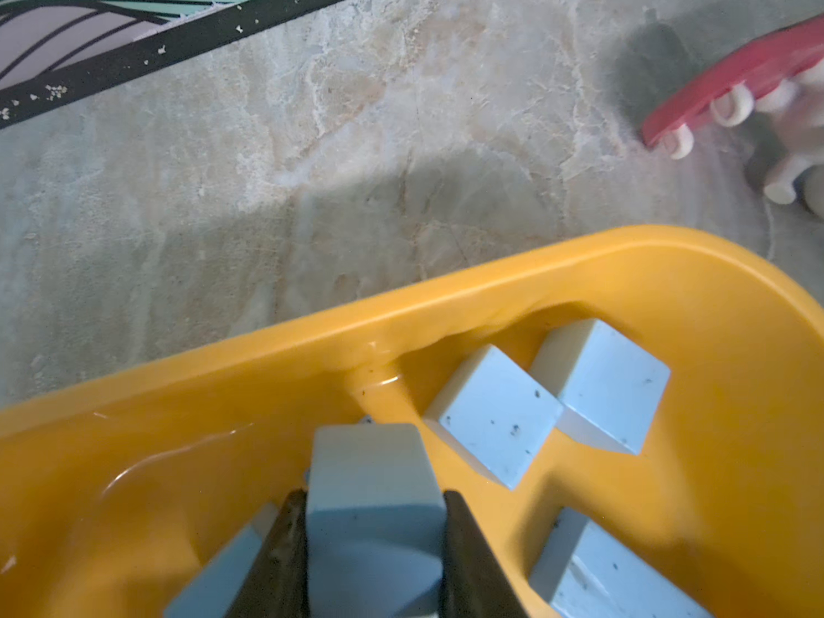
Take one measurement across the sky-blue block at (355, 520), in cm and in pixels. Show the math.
Real size ≈ 3.1 cm
Edge pixels: (305, 520), (446, 520)
Size in pixels = 446 − 305 = 141 px
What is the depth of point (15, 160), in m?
0.165
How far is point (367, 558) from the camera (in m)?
0.082
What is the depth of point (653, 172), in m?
0.179
